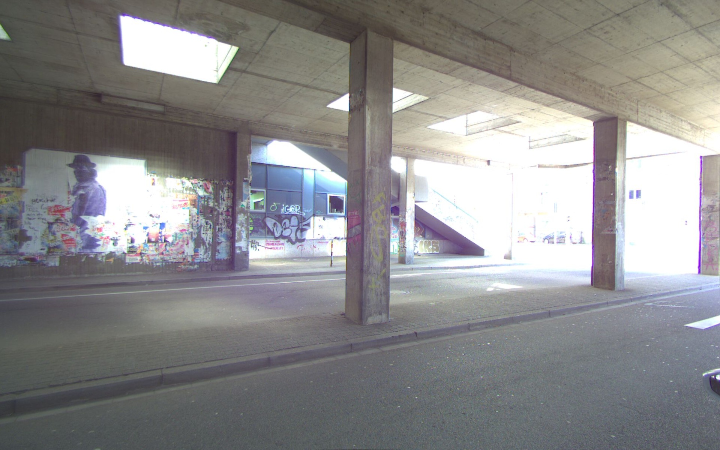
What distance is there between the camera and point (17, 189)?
955cm

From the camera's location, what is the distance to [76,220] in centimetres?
1021

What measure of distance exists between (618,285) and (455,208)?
11.2m

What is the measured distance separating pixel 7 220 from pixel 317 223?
35.5 ft

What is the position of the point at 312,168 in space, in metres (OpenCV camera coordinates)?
(-2.41, -2.72, 17.66)

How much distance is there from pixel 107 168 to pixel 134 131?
1.27 meters

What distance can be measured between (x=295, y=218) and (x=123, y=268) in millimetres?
7635

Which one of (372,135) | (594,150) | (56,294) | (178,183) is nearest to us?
(372,135)

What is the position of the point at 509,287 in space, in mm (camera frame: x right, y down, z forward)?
(3698, 1441, 9295)

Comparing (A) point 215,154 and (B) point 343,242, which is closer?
(B) point 343,242

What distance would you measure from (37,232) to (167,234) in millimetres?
3070

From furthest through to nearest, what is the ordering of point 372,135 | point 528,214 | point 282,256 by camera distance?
1. point 528,214
2. point 282,256
3. point 372,135

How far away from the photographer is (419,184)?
17110 millimetres

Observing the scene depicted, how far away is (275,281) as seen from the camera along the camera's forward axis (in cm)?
1004

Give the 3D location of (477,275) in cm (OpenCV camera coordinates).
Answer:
(370, 147, 1196)

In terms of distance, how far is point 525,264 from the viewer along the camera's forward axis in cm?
1615

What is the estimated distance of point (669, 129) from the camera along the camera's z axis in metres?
10.7

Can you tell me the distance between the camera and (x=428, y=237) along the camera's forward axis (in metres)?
21.4

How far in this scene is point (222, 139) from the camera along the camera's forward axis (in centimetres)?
1218

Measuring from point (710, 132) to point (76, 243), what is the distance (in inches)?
783

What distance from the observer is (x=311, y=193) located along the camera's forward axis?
1757 centimetres

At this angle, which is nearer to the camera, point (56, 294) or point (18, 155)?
point (56, 294)
